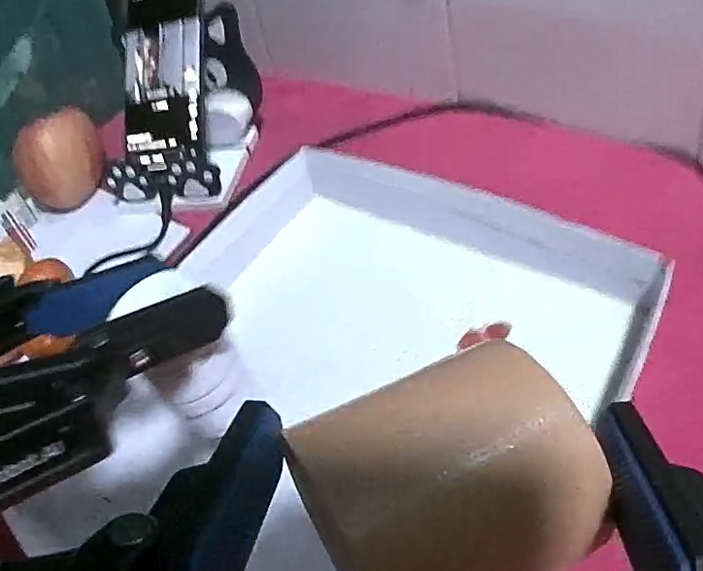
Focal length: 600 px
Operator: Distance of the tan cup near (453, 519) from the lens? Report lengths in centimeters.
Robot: roughly 8.6 cm
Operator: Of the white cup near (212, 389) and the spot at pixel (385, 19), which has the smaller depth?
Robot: the white cup near (212, 389)
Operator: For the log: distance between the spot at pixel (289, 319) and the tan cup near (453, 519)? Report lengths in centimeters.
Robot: roughly 27.4 cm
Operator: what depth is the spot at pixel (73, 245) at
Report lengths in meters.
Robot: roughly 0.450 m
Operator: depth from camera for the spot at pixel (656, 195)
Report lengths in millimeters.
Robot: roughly 357 mm
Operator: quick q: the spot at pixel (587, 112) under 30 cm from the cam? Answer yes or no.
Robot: no
